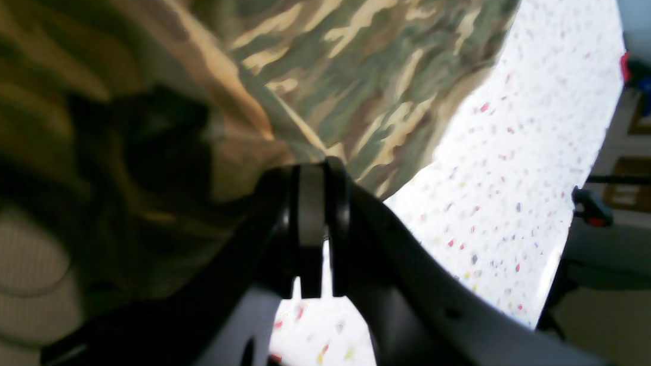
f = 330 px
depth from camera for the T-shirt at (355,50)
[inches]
The T-shirt at (355,50) sits about 9.8 inches away.
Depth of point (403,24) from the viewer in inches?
The camera is 10.9 inches from point (403,24).
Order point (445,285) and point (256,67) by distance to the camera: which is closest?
Point (445,285), it seems.
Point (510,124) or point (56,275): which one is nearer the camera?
I'd say point (56,275).
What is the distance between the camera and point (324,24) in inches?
Its depth is about 8.9 inches.
